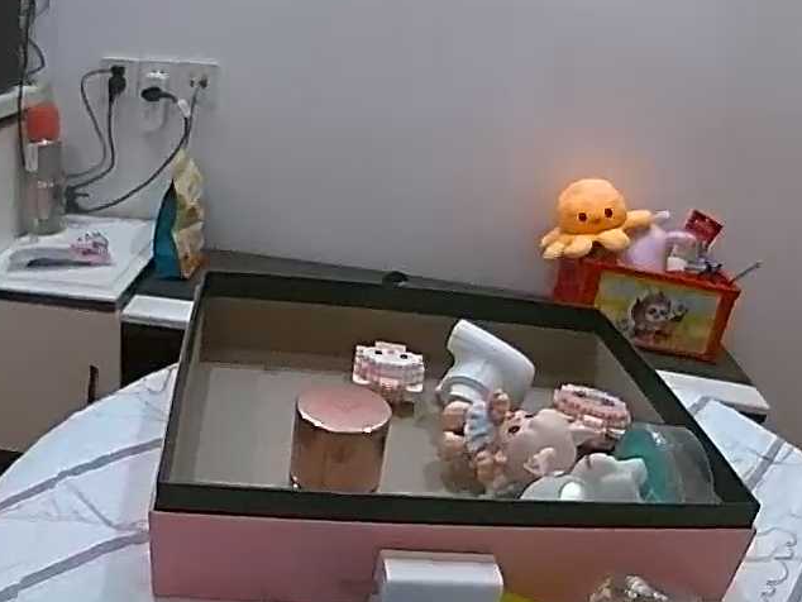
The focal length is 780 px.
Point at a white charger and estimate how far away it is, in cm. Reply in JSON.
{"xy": [434, 597], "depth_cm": 30.2}
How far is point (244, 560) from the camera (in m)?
0.313
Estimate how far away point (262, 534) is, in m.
0.308
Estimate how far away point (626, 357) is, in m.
0.476
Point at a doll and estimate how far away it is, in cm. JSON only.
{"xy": [497, 443], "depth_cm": 39.2}
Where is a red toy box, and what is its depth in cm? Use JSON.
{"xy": [662, 316], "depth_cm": 136.1}
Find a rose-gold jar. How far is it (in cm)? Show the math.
Position in the image: (339, 439)
Opposite edges: (292, 432), (385, 441)
Span in pixels = √((385 - 292)² + (441 - 432)²) = 93 px
True span ≈ 4.3 cm
Depth = focal length × true span / span in pixels = 780 × 4.3 / 93 = 36.1 cm
